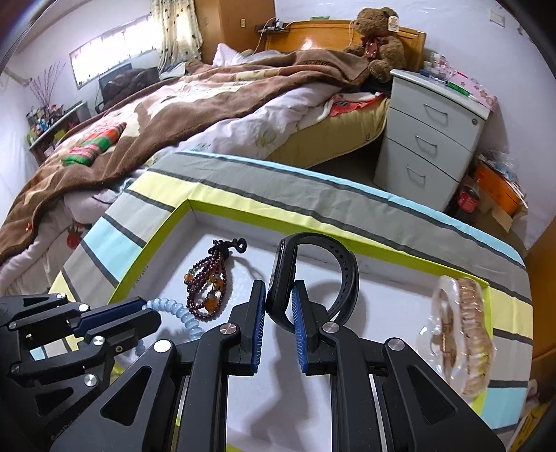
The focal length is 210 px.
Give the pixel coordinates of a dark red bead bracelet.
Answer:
(205, 289)

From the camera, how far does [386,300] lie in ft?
0.462

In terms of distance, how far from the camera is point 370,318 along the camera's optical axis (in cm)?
13.5

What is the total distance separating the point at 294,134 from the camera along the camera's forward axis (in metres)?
0.587

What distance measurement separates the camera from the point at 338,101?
2.152ft

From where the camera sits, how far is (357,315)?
0.450 feet

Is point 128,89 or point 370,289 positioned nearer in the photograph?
point 370,289

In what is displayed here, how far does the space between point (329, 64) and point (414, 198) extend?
0.687 m

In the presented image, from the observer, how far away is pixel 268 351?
0.416 ft

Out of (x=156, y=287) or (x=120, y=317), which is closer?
(x=120, y=317)

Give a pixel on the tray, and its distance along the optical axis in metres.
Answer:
(243, 217), 0.168 metres

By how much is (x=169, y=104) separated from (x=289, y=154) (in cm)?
48.5

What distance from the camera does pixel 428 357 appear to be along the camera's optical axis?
0.104 m

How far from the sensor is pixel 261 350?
128mm

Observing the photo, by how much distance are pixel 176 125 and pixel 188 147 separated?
0.135 m

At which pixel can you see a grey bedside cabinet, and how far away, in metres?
(431, 139), 0.581 metres

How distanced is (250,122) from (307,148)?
240mm

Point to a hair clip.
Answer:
(459, 327)

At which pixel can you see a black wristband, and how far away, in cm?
(320,275), 15.9 cm

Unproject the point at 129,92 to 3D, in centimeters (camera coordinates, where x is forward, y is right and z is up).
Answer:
(135.4, -142.3, 136.7)

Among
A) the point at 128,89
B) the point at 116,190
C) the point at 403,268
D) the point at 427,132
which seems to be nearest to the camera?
the point at 403,268

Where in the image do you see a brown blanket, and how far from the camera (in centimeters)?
[174, 104], 58.0 centimeters

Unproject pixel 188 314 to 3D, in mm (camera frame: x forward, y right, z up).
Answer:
(124, -57, -52)
